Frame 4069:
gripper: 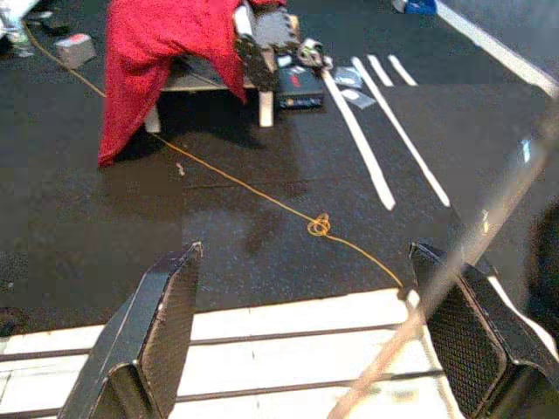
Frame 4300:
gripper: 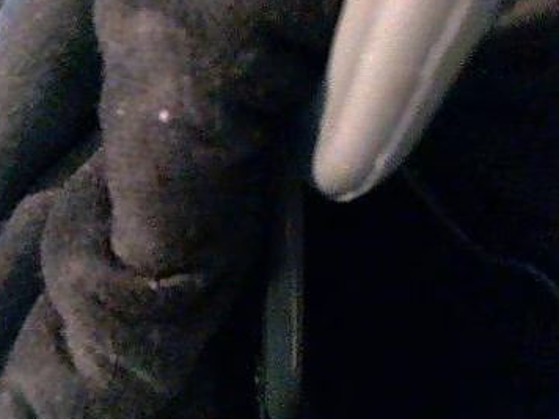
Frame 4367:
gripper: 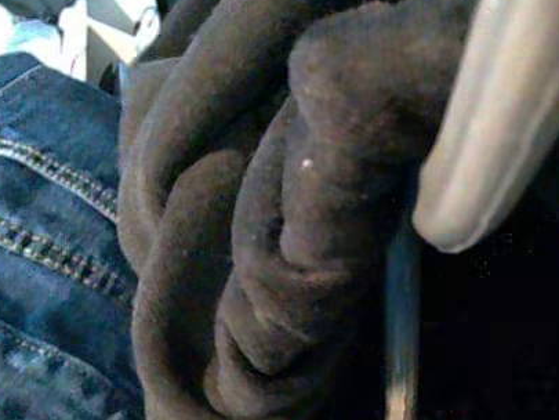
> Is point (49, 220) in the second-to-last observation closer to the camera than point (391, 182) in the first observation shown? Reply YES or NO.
YES
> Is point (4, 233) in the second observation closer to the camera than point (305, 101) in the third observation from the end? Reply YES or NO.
YES
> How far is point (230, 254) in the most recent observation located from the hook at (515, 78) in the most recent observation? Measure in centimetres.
4.0 cm
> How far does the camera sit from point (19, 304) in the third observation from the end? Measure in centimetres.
89.3 cm
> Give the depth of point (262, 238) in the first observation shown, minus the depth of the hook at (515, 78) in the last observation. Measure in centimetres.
101.3 cm
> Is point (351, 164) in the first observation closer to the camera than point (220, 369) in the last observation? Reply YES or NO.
NO
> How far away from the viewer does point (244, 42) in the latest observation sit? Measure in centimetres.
8.2 cm
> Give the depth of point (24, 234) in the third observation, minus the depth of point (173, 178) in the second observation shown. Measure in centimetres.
16.9 cm
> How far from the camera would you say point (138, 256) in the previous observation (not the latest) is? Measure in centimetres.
6.6 cm
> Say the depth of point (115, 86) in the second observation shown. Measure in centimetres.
6.0 cm
